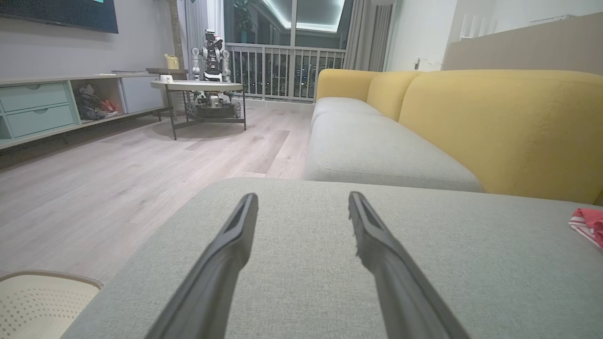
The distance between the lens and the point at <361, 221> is 8 cm.
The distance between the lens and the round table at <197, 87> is 186 cm.
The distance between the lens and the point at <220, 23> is 349 cm.
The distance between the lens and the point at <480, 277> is 28 cm.
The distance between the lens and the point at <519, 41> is 101 cm.
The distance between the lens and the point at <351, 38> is 340 cm.
